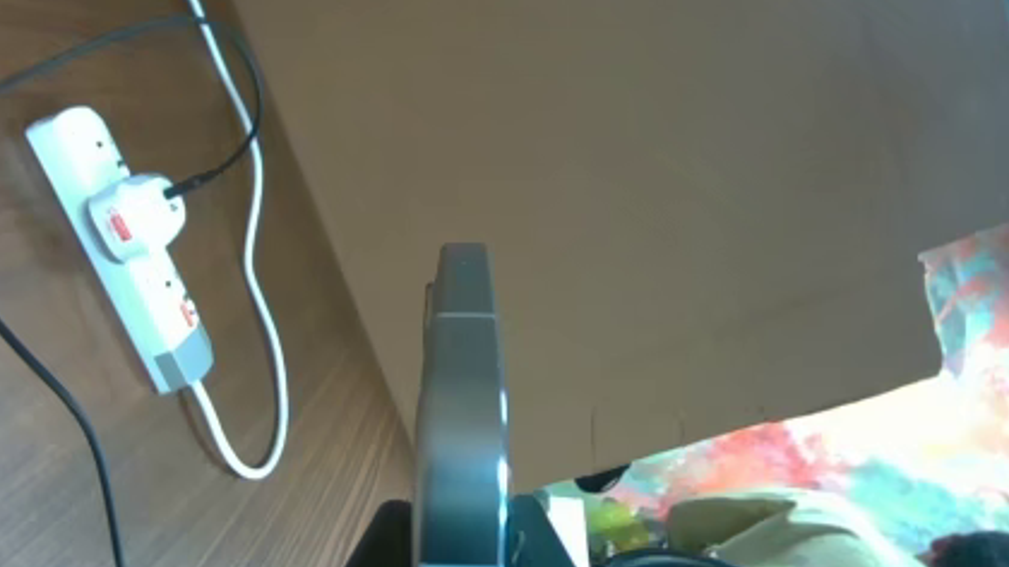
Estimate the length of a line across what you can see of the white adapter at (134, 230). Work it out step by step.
Actual size ≈ 20.0 cm
Edge pixels: (73, 109), (206, 370)
Size in pixels = √((206 − 73)² + (370 − 109)²) = 293 px
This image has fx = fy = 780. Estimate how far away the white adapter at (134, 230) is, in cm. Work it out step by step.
Depth = focal length × actual size ÷ size in pixels = 780 × 20.0 ÷ 293 = 53.2 cm
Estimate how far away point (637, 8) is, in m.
0.821
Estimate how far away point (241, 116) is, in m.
0.809
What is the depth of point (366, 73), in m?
0.881
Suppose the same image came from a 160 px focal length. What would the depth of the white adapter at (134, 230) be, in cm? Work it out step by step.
Depth = focal length × actual size ÷ size in pixels = 160 × 20.0 ÷ 293 = 10.9 cm
